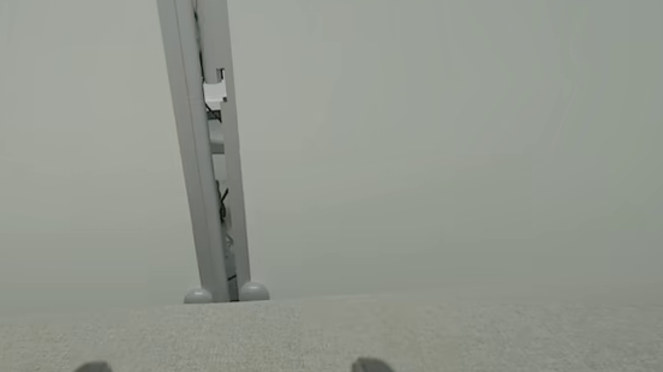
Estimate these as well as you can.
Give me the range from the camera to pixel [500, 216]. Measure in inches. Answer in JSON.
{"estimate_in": 30.2}
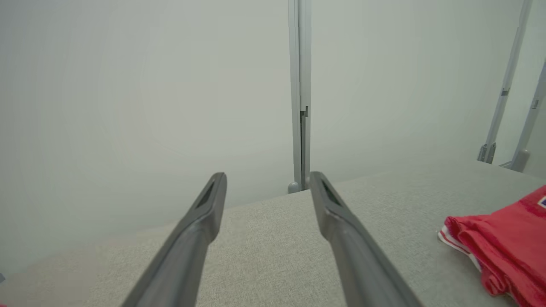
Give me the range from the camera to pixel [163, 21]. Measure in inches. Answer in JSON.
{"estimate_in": 19.2}
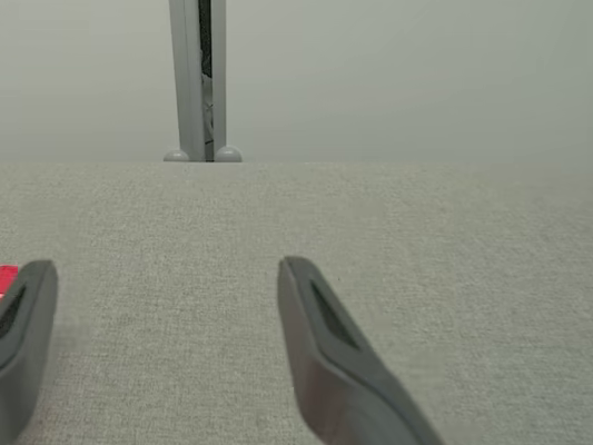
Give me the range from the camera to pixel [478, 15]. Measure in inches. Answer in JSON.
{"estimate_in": 27.9}
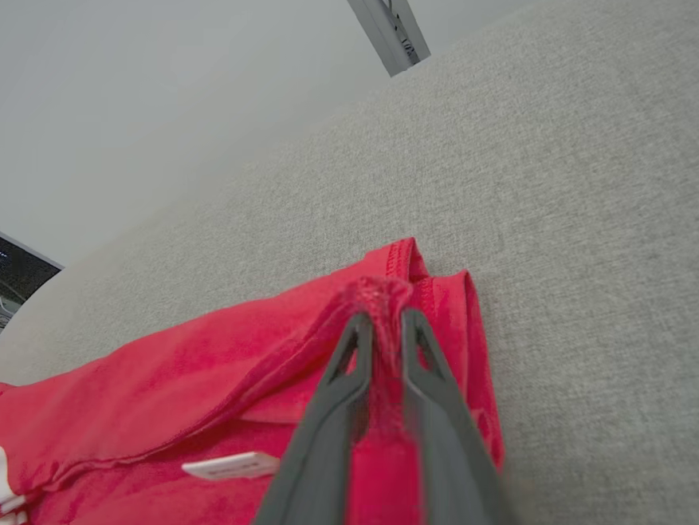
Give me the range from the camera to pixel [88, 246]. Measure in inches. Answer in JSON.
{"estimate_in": 39.2}
